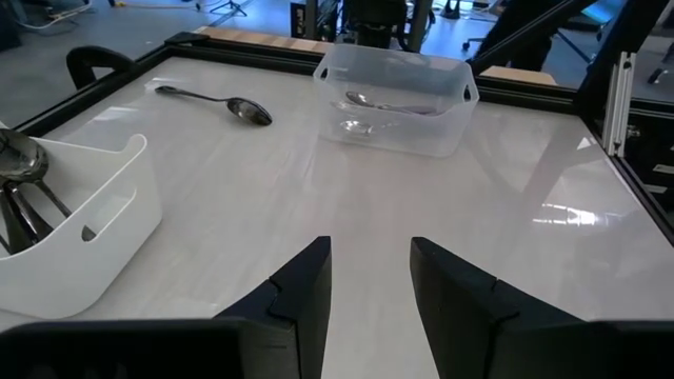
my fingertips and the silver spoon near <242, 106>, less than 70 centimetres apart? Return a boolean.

true

